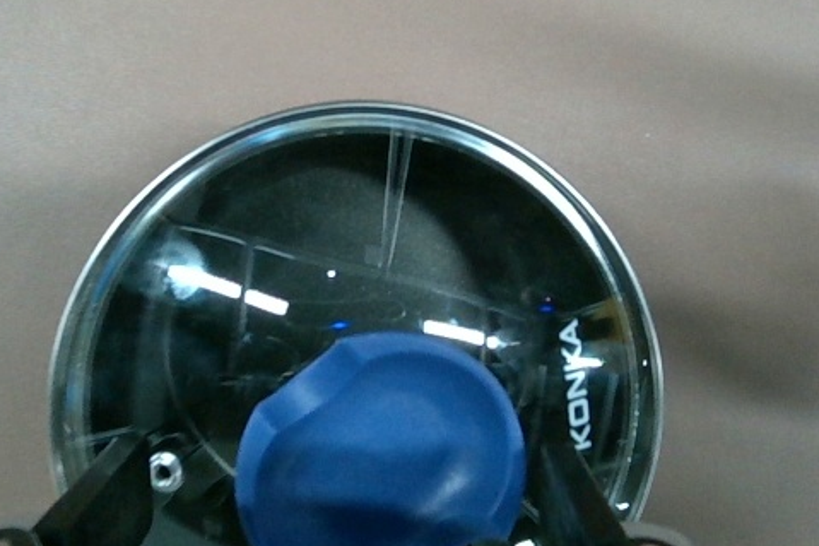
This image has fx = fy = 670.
**Question:** If a sensor reports each object's distance from the lens in meters, which reading would be higher, the lid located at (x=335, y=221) or the blue knob?
**Answer:** the lid

**Question:** A caption banner slides in from one edge of the photo. From which edge, top or bottom, must it come to cover the blue knob before the lid?
**Answer:** bottom

